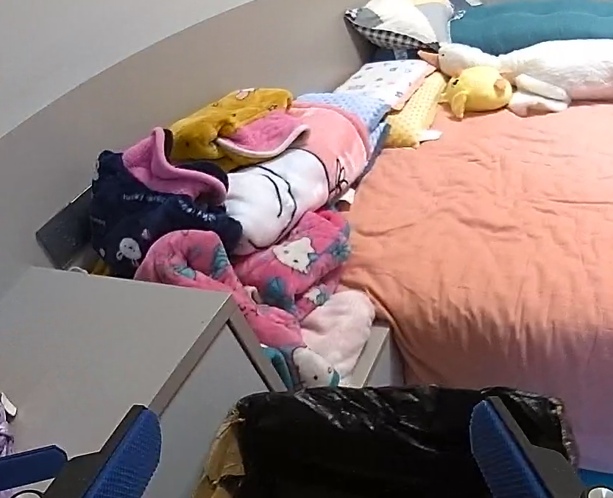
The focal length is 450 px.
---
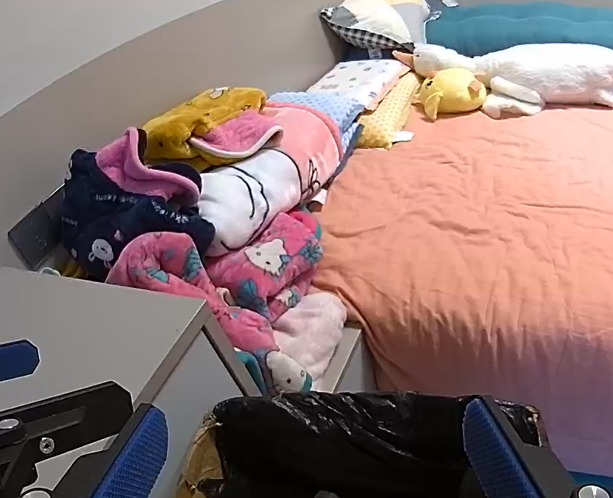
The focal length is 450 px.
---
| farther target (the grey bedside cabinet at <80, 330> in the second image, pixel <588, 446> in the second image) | pixel <588, 446> in the second image |
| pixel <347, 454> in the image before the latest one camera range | 42.0 cm |
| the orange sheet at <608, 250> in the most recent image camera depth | 68.5 cm |
